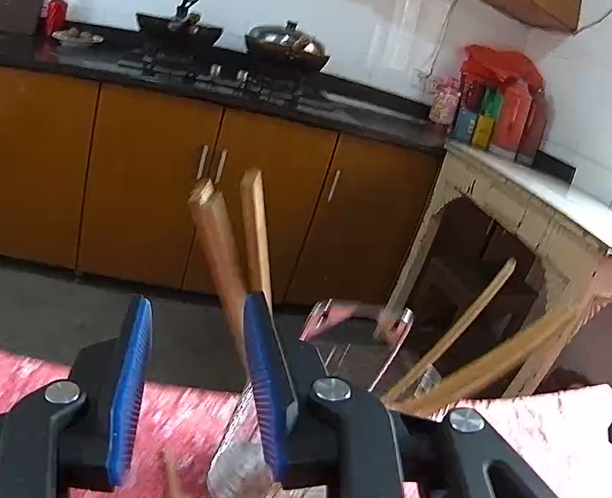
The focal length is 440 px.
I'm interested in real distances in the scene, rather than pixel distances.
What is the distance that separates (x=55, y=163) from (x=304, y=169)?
786 millimetres

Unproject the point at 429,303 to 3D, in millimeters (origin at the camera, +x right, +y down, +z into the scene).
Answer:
(427, 188, 1476)

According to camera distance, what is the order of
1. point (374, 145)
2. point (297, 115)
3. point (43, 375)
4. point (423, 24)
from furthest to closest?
point (423, 24) > point (374, 145) > point (297, 115) > point (43, 375)

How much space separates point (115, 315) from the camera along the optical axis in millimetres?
1344

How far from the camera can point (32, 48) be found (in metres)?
1.144

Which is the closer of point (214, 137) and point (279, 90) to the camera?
point (214, 137)

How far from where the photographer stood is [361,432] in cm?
7.4

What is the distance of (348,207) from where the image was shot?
4.975ft

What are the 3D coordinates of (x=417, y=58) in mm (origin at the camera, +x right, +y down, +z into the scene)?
(555, -850, 1897)

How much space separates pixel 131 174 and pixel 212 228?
3.873 ft

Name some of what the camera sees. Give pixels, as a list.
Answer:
- wire utensil holder [258,469]

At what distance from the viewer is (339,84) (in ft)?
6.074

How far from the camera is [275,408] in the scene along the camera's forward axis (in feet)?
0.264

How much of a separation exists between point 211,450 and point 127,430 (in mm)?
309

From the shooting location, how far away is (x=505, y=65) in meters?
1.826

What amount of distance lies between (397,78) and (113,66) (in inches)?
50.46

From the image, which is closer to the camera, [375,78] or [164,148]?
[164,148]

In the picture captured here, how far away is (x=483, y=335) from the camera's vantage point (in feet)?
4.405
